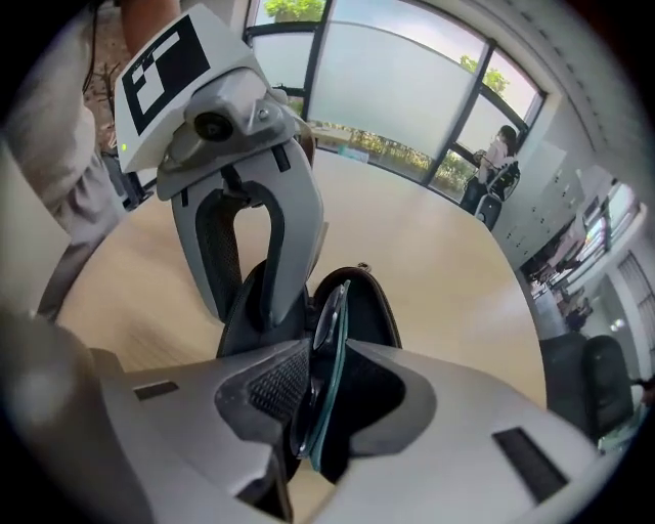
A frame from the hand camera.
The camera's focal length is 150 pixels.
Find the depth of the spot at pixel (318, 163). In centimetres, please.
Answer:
around 40.4 centimetres
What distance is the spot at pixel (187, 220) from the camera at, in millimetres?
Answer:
around 99 millimetres
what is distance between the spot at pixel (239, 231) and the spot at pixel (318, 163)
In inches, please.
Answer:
around 13.2 inches
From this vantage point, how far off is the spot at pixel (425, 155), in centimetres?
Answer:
around 148.2 centimetres
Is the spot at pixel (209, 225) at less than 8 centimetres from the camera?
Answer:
no
